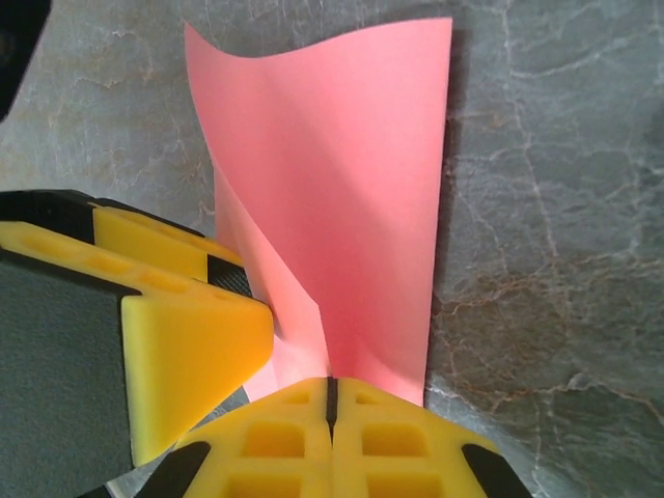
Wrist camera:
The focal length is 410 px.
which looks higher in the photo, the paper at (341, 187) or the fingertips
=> The paper at (341, 187)
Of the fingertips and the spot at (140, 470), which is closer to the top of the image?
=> The fingertips
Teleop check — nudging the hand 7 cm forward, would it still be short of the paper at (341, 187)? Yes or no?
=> No
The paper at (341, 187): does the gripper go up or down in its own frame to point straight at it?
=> Up
